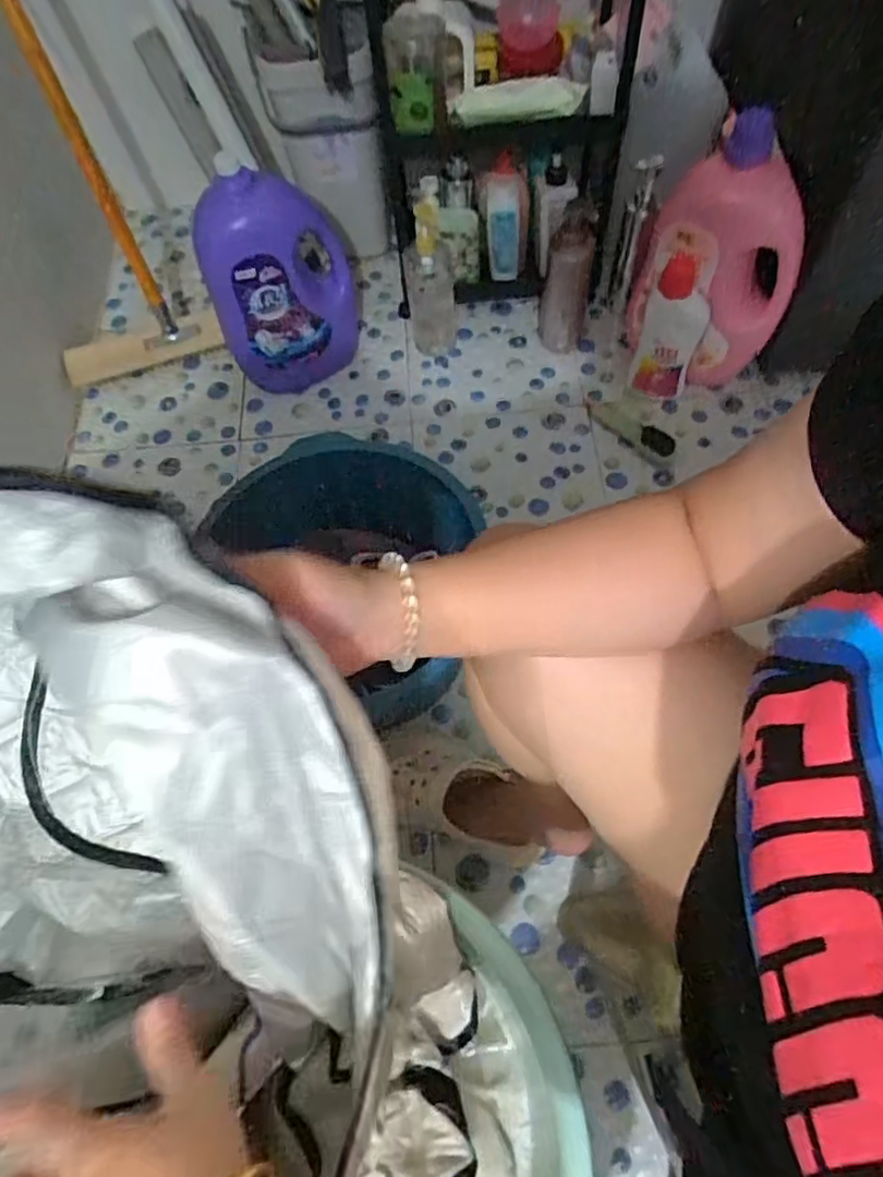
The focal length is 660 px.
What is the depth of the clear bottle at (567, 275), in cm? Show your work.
Edge pixels: (580, 197), (553, 353)
Real size ≈ 25.7 cm
Size in the image = √((580 - 553)² + (353 - 197)²) = 158 px
Depth = focal length · real size / size in the image = 660 · 25.7 / 158 = 107.4 cm
